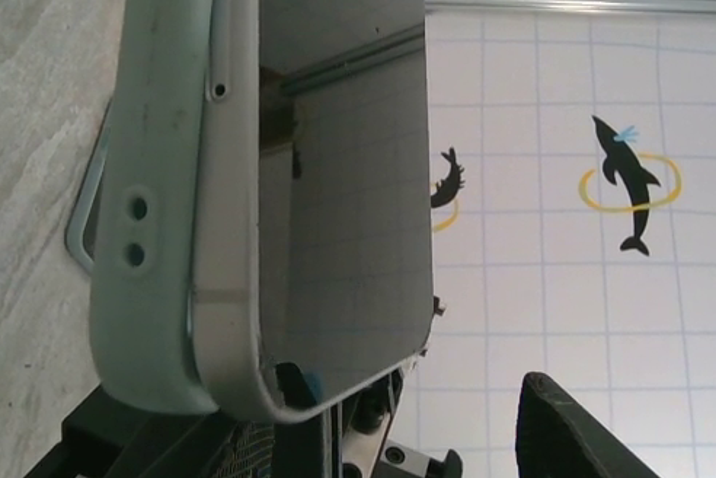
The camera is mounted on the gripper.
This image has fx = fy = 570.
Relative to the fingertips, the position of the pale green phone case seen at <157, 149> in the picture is higher.
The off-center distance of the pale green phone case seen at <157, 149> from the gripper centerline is 2.6cm to the left.
